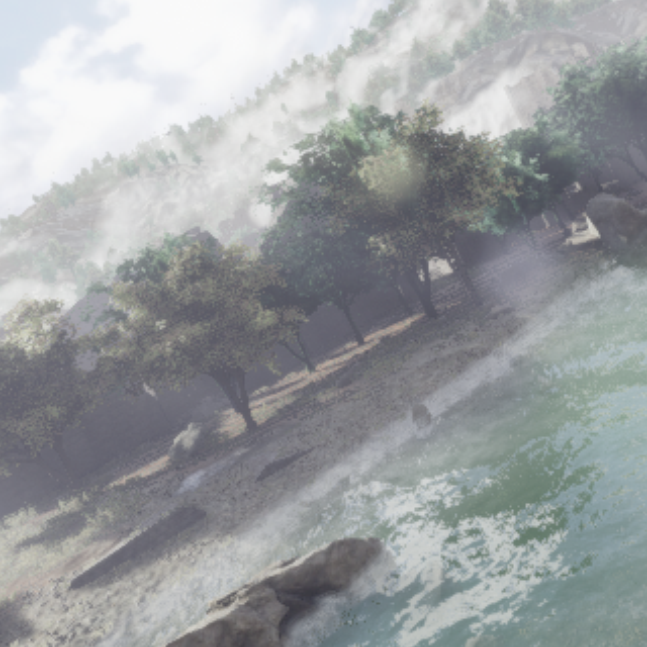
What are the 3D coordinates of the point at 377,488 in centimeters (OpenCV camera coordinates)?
(188, 501, 2145)

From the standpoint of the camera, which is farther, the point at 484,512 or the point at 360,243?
the point at 360,243

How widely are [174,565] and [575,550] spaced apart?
1236cm

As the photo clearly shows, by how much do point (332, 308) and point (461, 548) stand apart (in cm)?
3242

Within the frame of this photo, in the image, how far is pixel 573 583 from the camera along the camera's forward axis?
13371mm

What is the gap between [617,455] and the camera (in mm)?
16984

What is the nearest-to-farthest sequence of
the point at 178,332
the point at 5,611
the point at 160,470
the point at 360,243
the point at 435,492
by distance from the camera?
the point at 435,492 → the point at 5,611 → the point at 178,332 → the point at 160,470 → the point at 360,243

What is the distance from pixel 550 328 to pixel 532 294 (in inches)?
234

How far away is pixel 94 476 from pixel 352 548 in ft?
79.4

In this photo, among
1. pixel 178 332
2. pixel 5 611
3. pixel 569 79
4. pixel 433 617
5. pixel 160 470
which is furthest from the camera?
pixel 569 79

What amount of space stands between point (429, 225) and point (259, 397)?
13650mm

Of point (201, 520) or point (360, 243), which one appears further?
point (360, 243)

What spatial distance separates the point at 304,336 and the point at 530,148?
2025 centimetres

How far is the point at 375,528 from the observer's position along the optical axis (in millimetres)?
19633

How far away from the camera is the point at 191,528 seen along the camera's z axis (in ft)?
75.9

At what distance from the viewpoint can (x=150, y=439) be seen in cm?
4044

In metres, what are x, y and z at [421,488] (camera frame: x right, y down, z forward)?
(3.16, 4.90, 20.64)

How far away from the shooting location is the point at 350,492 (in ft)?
71.8

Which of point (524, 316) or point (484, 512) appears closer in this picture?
point (484, 512)

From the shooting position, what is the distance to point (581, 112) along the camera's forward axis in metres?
43.1

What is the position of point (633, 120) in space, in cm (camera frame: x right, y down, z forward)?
(2227, -1445, 4177)

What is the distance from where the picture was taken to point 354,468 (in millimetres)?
23150

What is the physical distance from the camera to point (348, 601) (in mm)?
15642
